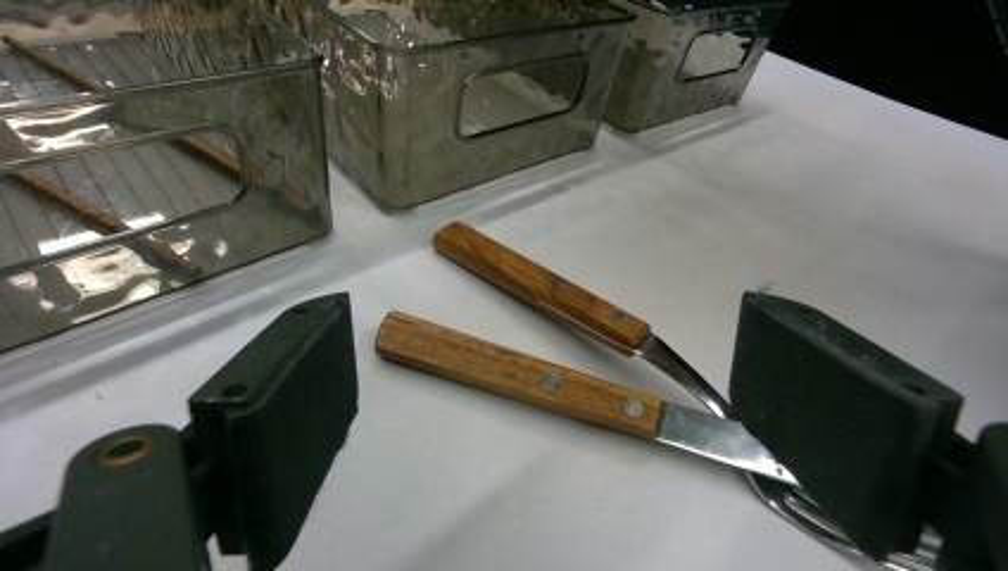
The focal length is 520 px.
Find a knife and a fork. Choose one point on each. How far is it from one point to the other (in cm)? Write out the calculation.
Knife: at (417, 343), depth ~ 17.5 cm
Fork: at (481, 255), depth ~ 21.1 cm
Difference in the image plane ~ 3.8 cm
Depth difference = 21.1 - 17.5 = 3.6 cm
Total distance = sqrt(difference in the image plane**2 + depth difference**2) = sqrt(3.8**2 + 3.6**2) = 5.2 cm
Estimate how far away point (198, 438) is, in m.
0.064
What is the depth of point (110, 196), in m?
0.220
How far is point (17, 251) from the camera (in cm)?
19.0
